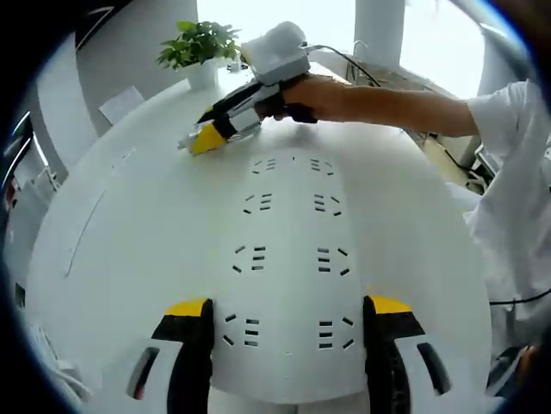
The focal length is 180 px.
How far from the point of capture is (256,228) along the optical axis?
0.409 ft

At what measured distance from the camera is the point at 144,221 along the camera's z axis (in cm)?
16.4

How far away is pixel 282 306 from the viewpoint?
0.301 feet

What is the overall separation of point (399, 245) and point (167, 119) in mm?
551

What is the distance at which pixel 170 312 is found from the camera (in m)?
0.077

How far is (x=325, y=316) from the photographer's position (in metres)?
0.089

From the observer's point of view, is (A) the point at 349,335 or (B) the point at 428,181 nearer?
(A) the point at 349,335

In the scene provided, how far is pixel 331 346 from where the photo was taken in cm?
7.7

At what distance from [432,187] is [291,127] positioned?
0.772 ft

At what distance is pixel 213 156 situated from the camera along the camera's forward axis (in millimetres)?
227

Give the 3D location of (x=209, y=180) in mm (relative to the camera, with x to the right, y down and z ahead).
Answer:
(-86, -41, 197)

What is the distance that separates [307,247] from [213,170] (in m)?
0.158

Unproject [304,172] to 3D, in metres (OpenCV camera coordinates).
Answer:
(0.018, -0.037, 0.153)

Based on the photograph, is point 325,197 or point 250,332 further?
point 325,197

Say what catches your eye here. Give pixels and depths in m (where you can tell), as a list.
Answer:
- white desk [130, 224]: 0.162 m
- potted plant [202, 42]
- white power strip [288, 233]: 0.120 m

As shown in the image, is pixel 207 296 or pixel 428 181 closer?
pixel 207 296

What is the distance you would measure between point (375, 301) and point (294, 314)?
4.8cm

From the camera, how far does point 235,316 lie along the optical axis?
0.090m
